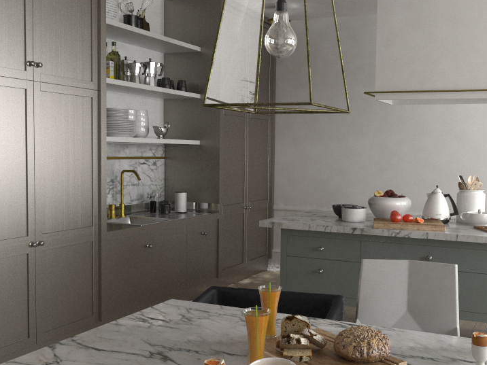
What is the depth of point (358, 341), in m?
1.577
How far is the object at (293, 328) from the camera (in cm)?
172.1
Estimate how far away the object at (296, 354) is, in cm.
158.5
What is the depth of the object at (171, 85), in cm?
471.6
